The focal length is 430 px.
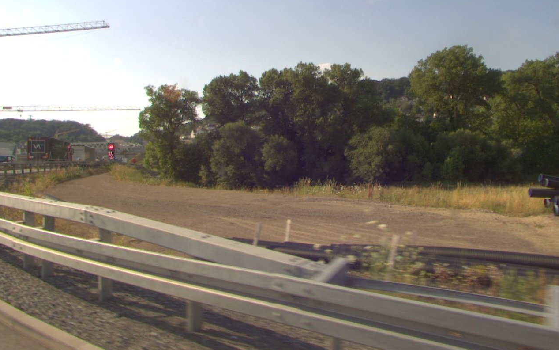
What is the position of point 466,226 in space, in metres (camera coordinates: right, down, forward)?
(6.00, 1.57, 14.00)

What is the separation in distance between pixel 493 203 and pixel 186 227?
13.9 m

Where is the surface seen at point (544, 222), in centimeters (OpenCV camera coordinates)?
(899, 155, 1474)

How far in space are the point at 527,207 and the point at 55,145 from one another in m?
60.7

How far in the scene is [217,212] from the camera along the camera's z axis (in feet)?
52.4

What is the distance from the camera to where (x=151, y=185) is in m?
28.5

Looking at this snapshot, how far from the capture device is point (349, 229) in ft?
42.4

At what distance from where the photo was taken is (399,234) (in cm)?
1239

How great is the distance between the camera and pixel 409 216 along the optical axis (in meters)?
15.8

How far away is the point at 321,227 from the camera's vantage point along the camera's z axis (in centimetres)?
1316

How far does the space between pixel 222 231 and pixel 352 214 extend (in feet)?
18.5

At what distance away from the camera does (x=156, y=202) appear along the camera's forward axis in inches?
730

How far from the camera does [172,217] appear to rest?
14.8m

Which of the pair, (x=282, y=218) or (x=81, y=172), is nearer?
(x=282, y=218)

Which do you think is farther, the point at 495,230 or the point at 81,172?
the point at 81,172

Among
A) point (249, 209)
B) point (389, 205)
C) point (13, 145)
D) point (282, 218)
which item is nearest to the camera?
point (282, 218)

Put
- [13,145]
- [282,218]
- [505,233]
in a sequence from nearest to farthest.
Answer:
[505,233], [282,218], [13,145]

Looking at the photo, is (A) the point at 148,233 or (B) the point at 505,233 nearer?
(A) the point at 148,233

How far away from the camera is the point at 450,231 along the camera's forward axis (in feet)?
42.1

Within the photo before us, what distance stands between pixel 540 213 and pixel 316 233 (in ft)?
30.9

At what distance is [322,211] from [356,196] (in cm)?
747

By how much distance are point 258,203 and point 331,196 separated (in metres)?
6.28

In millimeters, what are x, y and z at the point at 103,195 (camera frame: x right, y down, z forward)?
(-8919, 953, 21999)
